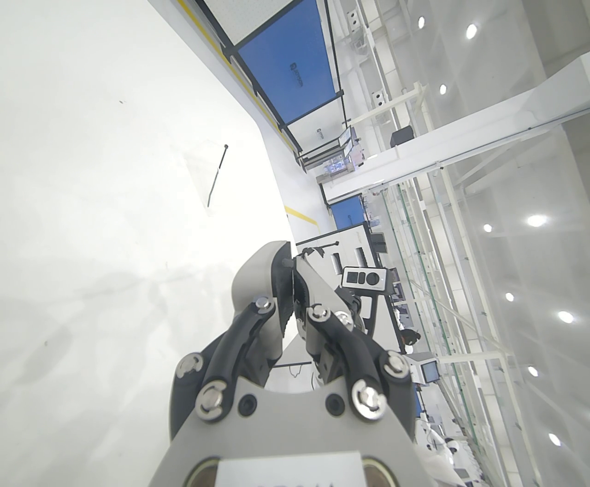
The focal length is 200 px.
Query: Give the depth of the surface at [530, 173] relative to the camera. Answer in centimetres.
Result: 267.8
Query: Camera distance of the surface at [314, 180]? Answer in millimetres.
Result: 3545
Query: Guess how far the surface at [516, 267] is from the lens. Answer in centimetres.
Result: 312.5
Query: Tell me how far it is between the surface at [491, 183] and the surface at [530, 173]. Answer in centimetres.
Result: 53.2
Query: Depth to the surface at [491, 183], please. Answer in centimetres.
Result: 320.9
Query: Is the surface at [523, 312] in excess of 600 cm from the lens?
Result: no
